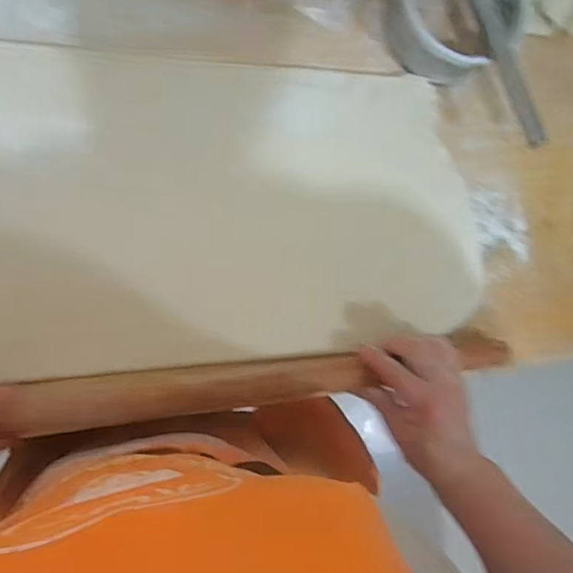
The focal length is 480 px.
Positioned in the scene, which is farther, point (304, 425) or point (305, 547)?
point (304, 425)

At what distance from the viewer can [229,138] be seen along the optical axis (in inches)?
19.08

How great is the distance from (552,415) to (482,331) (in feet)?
4.12

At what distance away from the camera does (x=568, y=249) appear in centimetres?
54.1

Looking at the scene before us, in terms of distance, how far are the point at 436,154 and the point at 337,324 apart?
20.9 cm

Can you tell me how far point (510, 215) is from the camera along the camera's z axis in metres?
0.53

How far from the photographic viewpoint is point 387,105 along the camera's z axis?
48.9cm

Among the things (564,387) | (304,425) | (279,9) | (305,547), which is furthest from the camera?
(564,387)

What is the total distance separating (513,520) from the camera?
40.1 centimetres

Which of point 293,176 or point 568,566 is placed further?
point 293,176

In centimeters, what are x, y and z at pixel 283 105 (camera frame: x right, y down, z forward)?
(-0.3, -18.8, 48.6)

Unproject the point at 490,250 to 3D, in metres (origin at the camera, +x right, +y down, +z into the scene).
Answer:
(0.223, -0.040, 0.521)

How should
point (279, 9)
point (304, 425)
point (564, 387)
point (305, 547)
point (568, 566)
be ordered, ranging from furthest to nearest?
point (564, 387) → point (304, 425) → point (279, 9) → point (568, 566) → point (305, 547)

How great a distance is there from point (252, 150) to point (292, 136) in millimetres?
45

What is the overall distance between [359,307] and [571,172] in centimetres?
28.4

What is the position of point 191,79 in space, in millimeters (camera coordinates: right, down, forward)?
(-94, -205, 462)

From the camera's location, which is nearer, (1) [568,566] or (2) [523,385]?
(1) [568,566]

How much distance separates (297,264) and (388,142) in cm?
16.0

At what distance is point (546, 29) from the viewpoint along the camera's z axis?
51.9 centimetres

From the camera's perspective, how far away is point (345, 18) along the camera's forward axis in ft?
1.58

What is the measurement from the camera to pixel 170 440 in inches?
17.01

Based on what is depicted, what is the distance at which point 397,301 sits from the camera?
0.51 metres

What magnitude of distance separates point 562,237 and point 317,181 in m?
0.28
